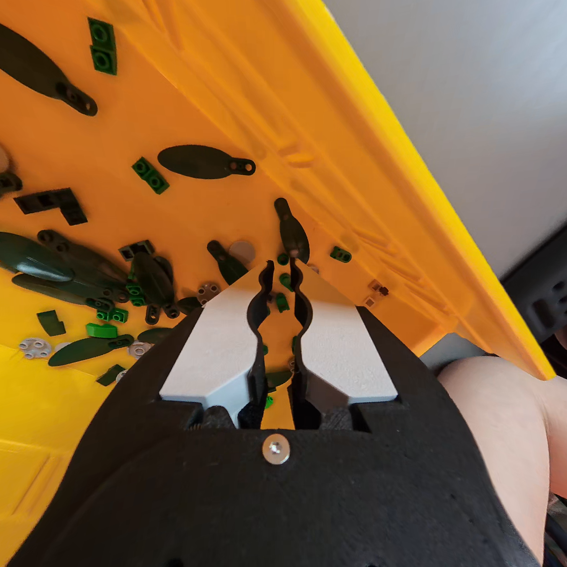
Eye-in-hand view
Please estimate how far the spot at pixel column 432, row 97 lies from the yellow bin located at column 353, row 153.
Answer:
It comes to 5.2 in.
Determine the additional camera distance of the spot at pixel column 462, row 319 over the yellow bin located at column 353, row 153.
Answer:
The spot at pixel column 462, row 319 sits 2.1 in further back.
For this image, determine the depth of the spot at pixel column 399, row 92.
Answer:
I'd say 5.2 in.
What's the additional depth of the spot at pixel column 524, row 240 compared with the spot at pixel column 329, row 0?
Answer:
Roughly 3.5 in.
When you look at this picture and think about how far things are from the camera, which would you say is nearer, the spot at pixel column 114, row 139 or the spot at pixel column 467, row 104?
Answer:
The spot at pixel column 114, row 139 is nearer.
How far away does the spot at pixel column 432, row 97 sit from the point where this was shot?
Answer:
I'd say 5.4 in.
Could you tell me how far apart the spot at pixel column 467, row 104 and the spot at pixel column 329, row 0 really are?
Answer:
approx 3.8 in
Estimate the true distance between the spot at pixel column 462, row 319 and the spot at pixel column 524, row 240.
Answer:
I'd say 6.3 in.
